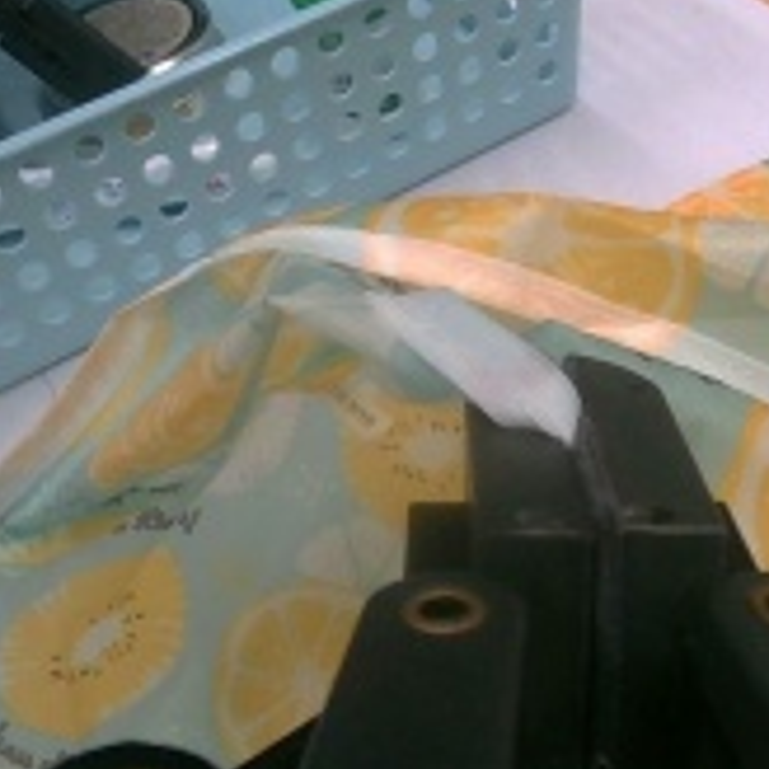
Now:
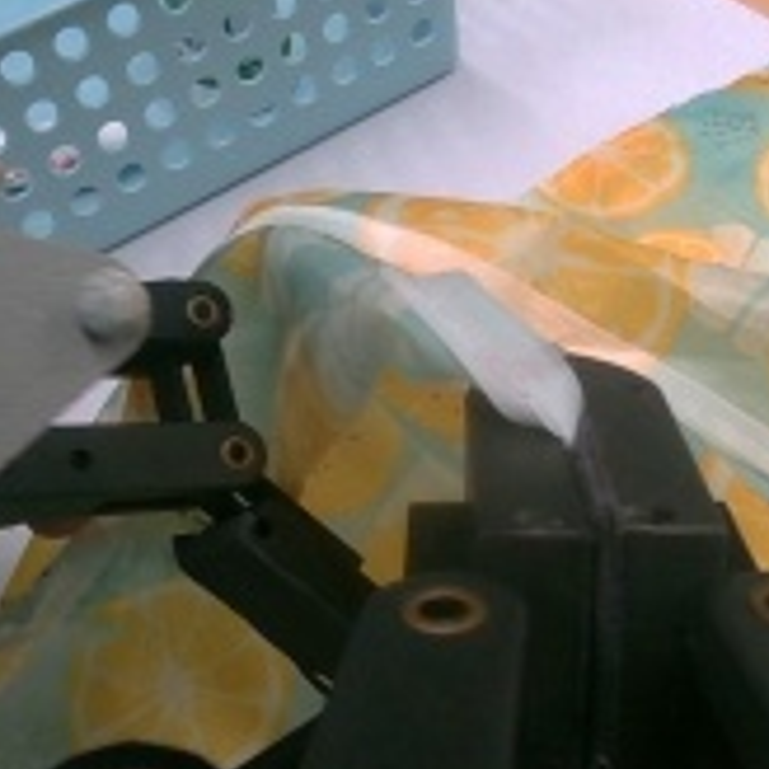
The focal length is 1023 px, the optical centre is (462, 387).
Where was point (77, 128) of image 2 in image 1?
[233, 159]
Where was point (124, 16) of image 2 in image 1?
[286, 59]
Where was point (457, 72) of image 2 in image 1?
[574, 110]
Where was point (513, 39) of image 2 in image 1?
[627, 79]
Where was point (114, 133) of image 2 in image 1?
[265, 164]
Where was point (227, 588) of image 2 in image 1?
moved
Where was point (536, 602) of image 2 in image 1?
on the gripper
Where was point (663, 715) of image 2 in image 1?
on the gripper
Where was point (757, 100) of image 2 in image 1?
out of view
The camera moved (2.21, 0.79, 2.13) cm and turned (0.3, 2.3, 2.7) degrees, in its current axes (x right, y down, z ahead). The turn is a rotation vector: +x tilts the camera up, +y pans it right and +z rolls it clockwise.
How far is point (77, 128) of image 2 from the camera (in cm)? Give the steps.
Same point in image 1: (233, 159)
Lens distortion: small
Corrected for the turn = (233, 159) rotated by (-0.3, -2.3, -2.7) degrees = (179, 174)
Disparity in x = 179 − 77 = 102 px
Pixels from centre = 179 − 462 = -283 px
Depth = (focal length × move right − pixels from centre × move ahead) ÷ disparity = (1023 × 2.21 − (-283) × 2.13) ÷ 102 = (2260.83 − (-602.79)) ÷ 102 = 2863.62 ÷ 102 = 28.1 cm
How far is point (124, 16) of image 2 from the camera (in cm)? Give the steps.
Same point in image 1: (286, 59)
Lens distortion: small
Corrected for the turn = (286, 59) rotated by (-0.3, -2.3, -2.7) degrees = (228, 72)
Disparity in x = 228 − 124 = 104 px
Pixels from centre = 228 − 462 = -234 px
Depth = (focal length × move right − pixels from centre × move ahead) ÷ disparity = (1023 × 2.21 − (-234) × 2.13) ÷ 104 = (2260.83 − (-498.42)) ÷ 104 = 2759.25 ÷ 104 = 26.5 cm
